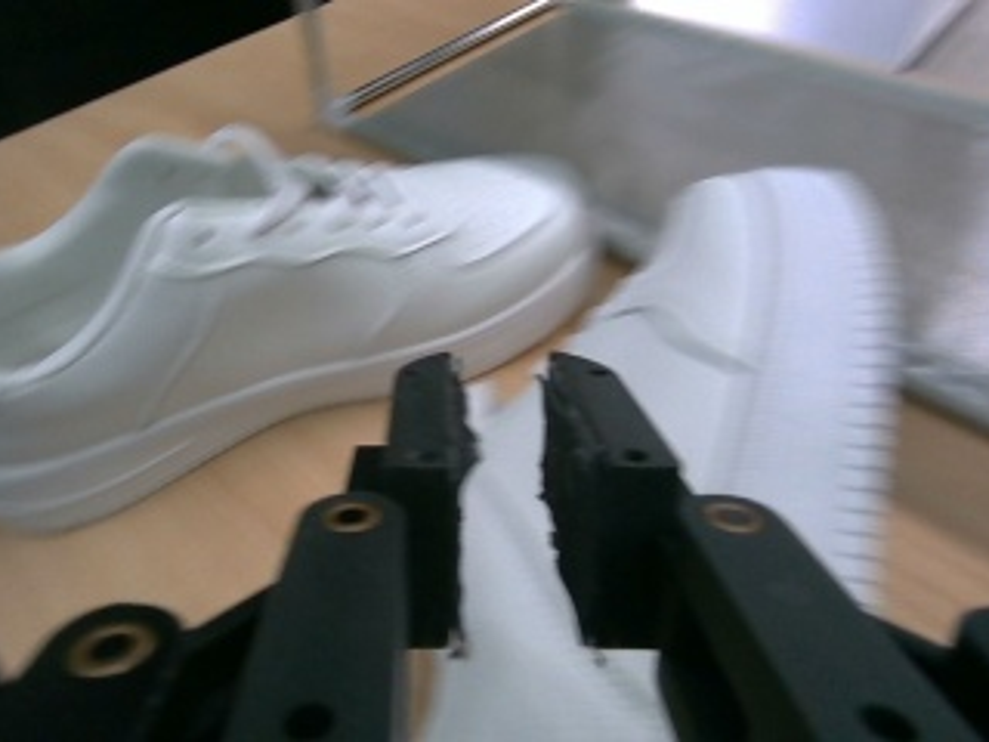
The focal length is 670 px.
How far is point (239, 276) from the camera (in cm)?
21.6
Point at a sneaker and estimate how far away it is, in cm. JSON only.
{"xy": [245, 276], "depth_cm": 21.7}
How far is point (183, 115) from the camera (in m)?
0.463
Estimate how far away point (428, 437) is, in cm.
8.3
